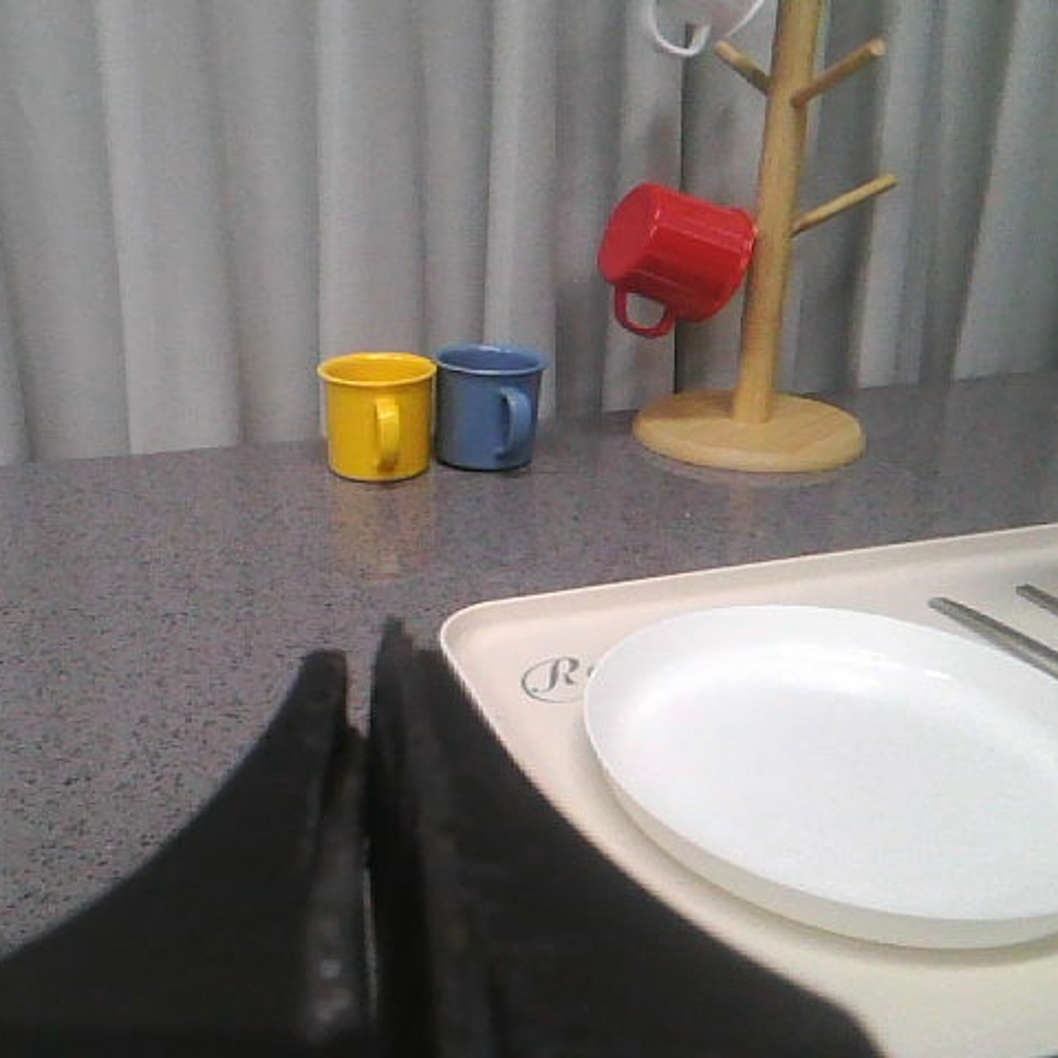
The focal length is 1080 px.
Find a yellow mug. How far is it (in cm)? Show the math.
Position in the image: (380, 391)
Endpoints: (327, 416), (430, 416)
Apparent size = 430 - 327 = 103 px
Actual size ~ 6.7 cm
Distance = focal length * actual size / apparent size = 1080 * 6.7 / 103 = 70.3 cm
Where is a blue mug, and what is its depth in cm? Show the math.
Position in the image: (488, 384)
Endpoints: (438, 405), (537, 408)
Apparent size = sqrt((537 - 438)**2 + (408 - 405)**2) = 99 px
Actual size ~ 6.7 cm
Distance = focal length * actual size / apparent size = 1080 * 6.7 / 99 = 73.1 cm
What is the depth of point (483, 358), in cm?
73.9
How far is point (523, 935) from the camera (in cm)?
6.6
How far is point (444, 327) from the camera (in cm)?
79.3
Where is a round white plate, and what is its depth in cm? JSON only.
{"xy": [865, 772], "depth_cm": 39.2}
